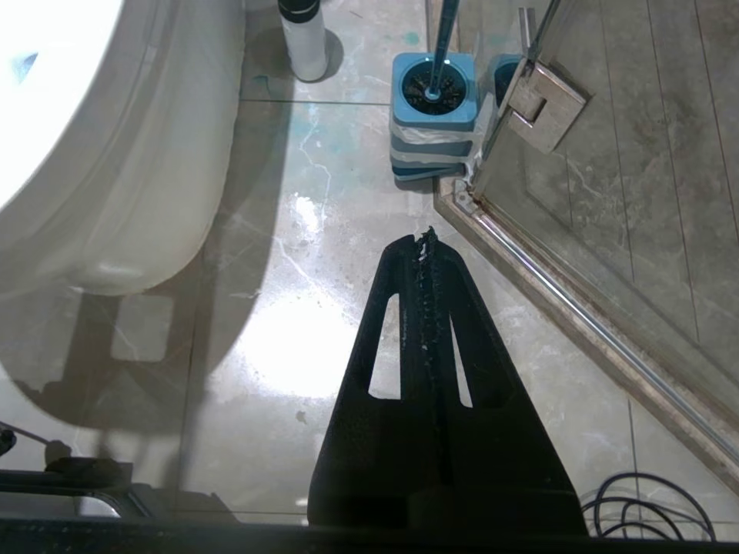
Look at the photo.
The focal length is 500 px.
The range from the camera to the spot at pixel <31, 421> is 0.646 metres.
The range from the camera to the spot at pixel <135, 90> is 0.385 metres.
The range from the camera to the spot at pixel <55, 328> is 0.682 metres.
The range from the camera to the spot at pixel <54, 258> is 0.407 metres.
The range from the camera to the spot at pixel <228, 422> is 0.646 metres.
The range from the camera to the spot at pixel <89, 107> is 0.338 metres.
